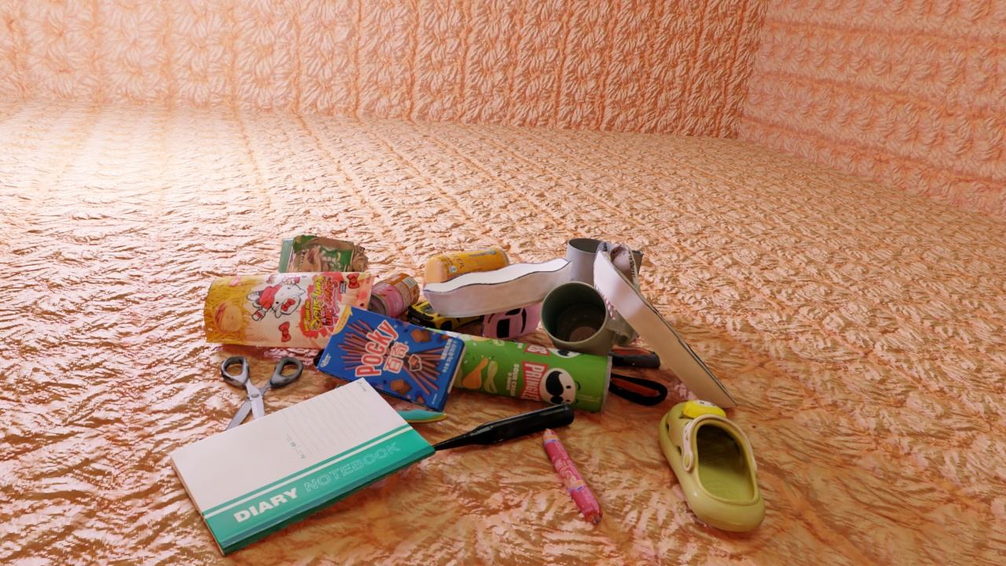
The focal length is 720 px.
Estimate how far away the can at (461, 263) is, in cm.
121.4
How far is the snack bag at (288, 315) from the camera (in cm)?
92.6
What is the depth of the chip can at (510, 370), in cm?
87.8
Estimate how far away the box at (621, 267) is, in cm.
108.5
